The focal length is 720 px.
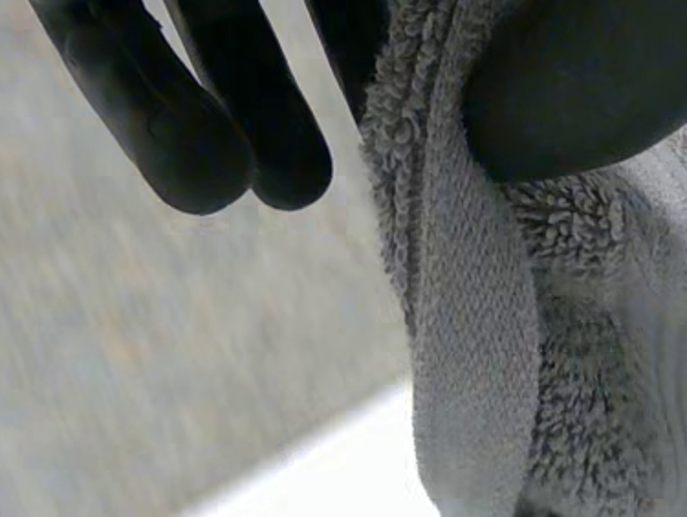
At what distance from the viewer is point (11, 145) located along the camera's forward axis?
0.571m

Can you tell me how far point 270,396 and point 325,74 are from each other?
0.909 feet

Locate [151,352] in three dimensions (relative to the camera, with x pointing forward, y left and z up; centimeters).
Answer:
(60.2, 15.4, -7.5)

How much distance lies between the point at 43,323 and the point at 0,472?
0.118 m

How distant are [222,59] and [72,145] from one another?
1.569ft

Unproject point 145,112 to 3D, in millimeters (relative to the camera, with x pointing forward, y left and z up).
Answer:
(120, 32, 24)

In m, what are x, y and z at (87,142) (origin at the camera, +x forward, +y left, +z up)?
(0.580, 0.201, 0.093)

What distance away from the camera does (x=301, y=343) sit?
0.623 meters

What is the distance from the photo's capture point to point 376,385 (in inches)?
25.07

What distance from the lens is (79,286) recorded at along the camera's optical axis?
23.15 inches

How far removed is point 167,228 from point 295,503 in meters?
0.236

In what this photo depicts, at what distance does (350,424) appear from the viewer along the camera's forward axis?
61.8 centimetres

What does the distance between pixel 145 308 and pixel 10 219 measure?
0.123 m

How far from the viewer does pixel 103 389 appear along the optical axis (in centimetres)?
59.8

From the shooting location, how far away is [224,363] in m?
0.613

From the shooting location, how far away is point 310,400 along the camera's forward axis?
2.059 feet

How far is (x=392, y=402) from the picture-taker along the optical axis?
2.010ft

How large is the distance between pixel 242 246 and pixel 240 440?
162 mm
